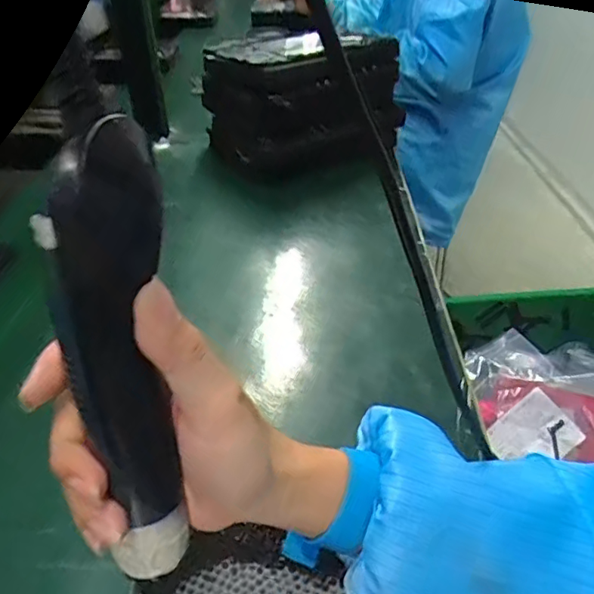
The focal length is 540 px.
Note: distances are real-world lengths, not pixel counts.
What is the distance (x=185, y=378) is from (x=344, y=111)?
0.564m

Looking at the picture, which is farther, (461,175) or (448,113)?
(461,175)

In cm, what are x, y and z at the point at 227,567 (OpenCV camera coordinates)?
(-3.8, 15.0, 30.0)

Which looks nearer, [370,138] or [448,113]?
[370,138]

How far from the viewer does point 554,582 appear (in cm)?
24.1

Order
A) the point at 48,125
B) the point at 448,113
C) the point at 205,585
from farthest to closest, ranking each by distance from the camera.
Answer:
the point at 448,113 → the point at 48,125 → the point at 205,585

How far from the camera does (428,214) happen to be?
3.609 feet

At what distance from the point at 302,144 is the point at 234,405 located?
21.28 inches

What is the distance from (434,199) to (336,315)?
707 mm

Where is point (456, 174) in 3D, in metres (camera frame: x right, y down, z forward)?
(0.310, -0.238, 1.056)

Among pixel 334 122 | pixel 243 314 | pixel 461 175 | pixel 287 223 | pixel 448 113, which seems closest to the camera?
pixel 243 314

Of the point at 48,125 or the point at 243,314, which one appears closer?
the point at 243,314

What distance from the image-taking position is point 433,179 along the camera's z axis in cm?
105.4

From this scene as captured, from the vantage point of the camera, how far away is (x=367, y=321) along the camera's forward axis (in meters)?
0.474

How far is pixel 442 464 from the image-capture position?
0.796 feet

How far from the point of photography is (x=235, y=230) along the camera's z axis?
63.1 cm

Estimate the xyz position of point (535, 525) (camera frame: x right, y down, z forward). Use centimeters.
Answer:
(10.6, 10.2, 24.1)

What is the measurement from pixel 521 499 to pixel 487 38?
2.281 feet

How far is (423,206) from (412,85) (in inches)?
10.90

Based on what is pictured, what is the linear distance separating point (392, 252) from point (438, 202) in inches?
23.40

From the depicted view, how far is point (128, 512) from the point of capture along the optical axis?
0.219 m

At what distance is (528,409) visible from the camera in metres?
0.663

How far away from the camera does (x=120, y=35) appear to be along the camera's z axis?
0.708 meters
